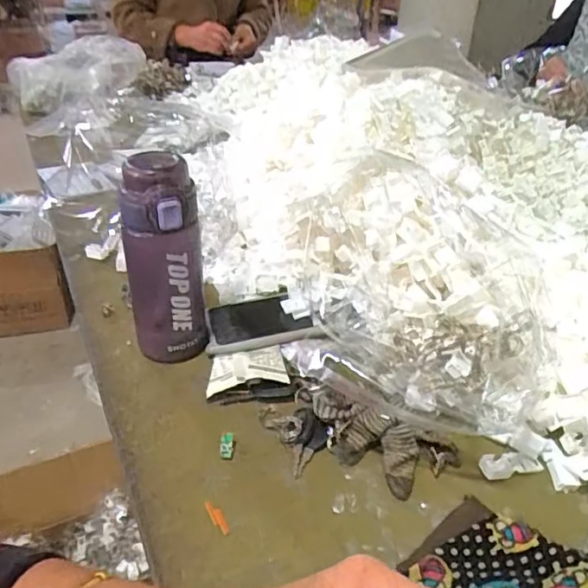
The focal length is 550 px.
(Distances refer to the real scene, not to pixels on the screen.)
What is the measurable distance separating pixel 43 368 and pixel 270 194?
3.964 feet

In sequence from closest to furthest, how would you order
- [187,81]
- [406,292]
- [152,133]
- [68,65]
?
[406,292]
[152,133]
[68,65]
[187,81]

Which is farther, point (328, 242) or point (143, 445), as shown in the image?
point (328, 242)

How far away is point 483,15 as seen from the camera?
82.33 inches

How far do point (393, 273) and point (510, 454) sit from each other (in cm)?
22.9

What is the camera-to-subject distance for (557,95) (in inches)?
40.77

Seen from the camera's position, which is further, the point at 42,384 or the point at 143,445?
the point at 42,384

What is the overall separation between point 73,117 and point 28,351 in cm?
126.7

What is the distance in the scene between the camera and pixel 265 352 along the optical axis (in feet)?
1.872

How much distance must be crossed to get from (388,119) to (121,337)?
0.422 m

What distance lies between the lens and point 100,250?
2.344 ft

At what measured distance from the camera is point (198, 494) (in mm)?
436

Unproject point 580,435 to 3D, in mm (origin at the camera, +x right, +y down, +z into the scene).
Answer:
(260, 128, 498)

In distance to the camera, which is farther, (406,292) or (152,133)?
(152,133)

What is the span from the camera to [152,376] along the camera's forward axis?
54.7cm

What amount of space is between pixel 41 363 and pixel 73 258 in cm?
104.5

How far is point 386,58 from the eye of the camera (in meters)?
1.134

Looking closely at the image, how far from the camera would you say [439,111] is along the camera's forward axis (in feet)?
2.480

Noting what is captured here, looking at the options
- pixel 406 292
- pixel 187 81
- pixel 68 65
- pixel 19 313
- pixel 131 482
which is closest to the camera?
pixel 131 482

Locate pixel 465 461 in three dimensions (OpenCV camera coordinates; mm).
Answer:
(151, 147, 484)

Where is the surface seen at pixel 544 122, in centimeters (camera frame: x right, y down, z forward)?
(42.1, -28.9, 92.5)

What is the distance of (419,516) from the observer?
1.425 ft

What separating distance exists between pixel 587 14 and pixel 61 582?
1.722 m
